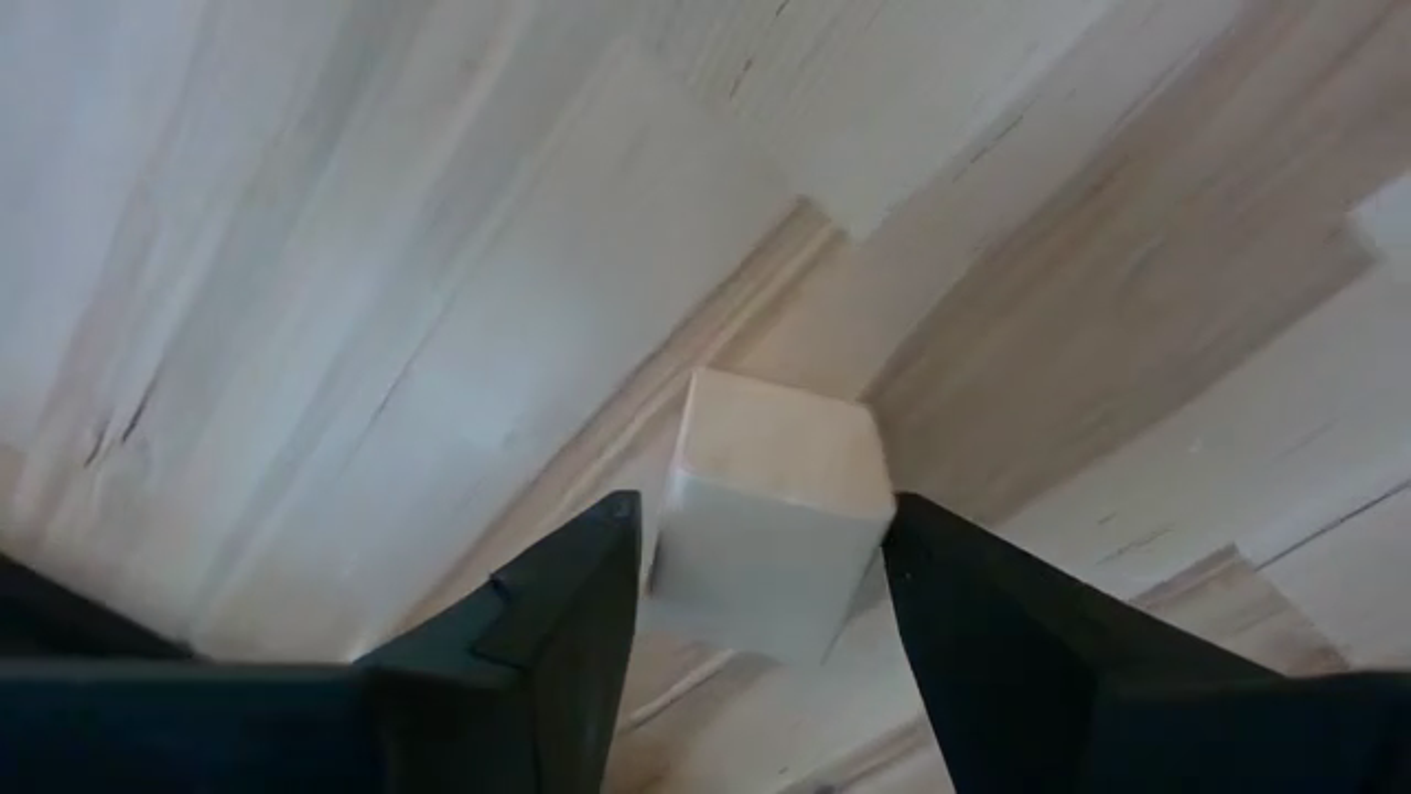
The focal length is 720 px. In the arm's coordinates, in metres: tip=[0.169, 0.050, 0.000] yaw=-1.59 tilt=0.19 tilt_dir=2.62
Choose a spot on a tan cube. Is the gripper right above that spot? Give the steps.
Tan cube: pixel (777, 510)
Where the gripper would land: (776, 528)
Gap right in the picture ~ 0.000 m
Gap up in the picture ~ 0.013 m
Picture right, in the arm's axes = (cos(yaw), sin(yaw)) = (cos(-1.59), sin(-1.59)) = (-0.019, -1.000)
Picture up, in the arm's axes = (-sin(yaw), cos(yaw)) = (1.000, -0.019)
Move = gap right * picture right + gap up * picture up = 0.000 * (-0.019, -1.000) + 0.013 * (1.000, -0.019) = (0.013, 0.000) m
Goal = tip + move = (0.169, 0.050) + (0.013, 0.000) = (0.182, 0.050) m
Length of the move = sqrt(0.013**2 + 0.000**2) = 0.013 m
Lined up (within 0.02 m)? 0.013 < 0.02, so yes
